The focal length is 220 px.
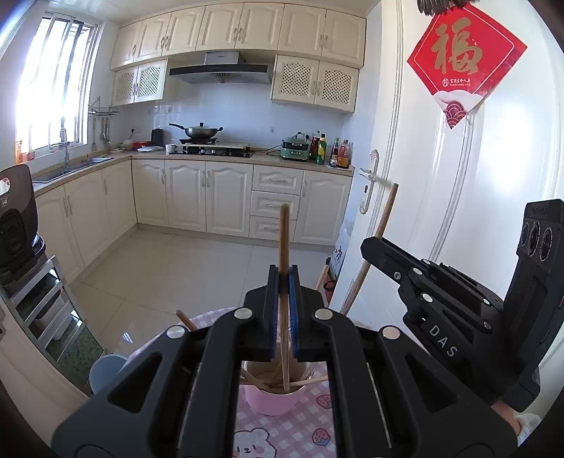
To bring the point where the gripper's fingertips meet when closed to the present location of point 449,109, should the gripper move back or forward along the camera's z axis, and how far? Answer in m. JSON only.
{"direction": "forward", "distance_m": 0.230}

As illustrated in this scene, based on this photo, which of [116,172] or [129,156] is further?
[129,156]

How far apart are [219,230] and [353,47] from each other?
2.066 meters

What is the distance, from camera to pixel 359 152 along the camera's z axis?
64.51 inches

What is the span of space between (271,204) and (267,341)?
175.3 cm

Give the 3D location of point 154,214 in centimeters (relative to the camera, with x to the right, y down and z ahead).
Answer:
(-125.7, -2.3, 185.4)

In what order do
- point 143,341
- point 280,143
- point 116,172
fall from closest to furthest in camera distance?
1. point 143,341
2. point 116,172
3. point 280,143

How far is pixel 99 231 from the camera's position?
1.284 meters

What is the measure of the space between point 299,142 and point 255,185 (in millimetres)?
520

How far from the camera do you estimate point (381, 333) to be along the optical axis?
0.065 metres

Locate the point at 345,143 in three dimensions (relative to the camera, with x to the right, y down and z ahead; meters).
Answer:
(0.525, -0.625, 1.736)

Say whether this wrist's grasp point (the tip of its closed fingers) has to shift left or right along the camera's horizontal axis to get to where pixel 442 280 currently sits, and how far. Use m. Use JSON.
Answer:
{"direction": "right", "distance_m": 0.121}

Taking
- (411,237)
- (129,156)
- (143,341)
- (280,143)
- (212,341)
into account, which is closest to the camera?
(212,341)

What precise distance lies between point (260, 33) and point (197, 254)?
77.85 inches

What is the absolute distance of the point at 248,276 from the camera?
155.0 centimetres

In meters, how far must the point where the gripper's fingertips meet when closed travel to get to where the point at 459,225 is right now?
0.463

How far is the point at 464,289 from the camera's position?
0.368 feet

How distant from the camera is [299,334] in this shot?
0.071 meters

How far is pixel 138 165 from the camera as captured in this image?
1.643 m

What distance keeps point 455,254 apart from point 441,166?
21.3 centimetres

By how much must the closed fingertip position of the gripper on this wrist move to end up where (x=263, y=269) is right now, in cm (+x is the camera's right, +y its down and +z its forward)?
(-15.6, 36.8, 151.5)

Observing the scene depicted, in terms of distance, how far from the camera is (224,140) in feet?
6.848

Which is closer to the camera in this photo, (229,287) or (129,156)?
(229,287)

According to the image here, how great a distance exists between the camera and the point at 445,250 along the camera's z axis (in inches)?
16.20

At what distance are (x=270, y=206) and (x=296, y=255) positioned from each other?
47.4 centimetres

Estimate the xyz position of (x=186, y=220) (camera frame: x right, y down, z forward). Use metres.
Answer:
(-0.900, 0.033, 1.881)

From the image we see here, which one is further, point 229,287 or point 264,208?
point 264,208
